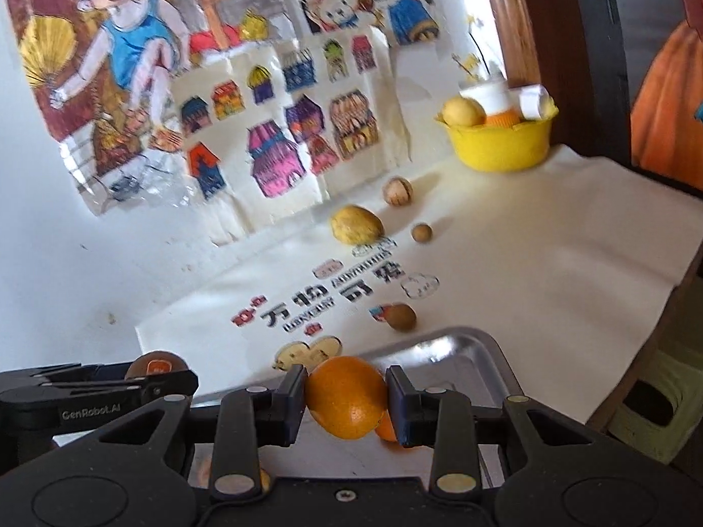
further back: the kiwi at pixel (156, 364) or the orange at pixel (346, 397): The kiwi
the orange at pixel (346, 397) physical width: 1.1 inches
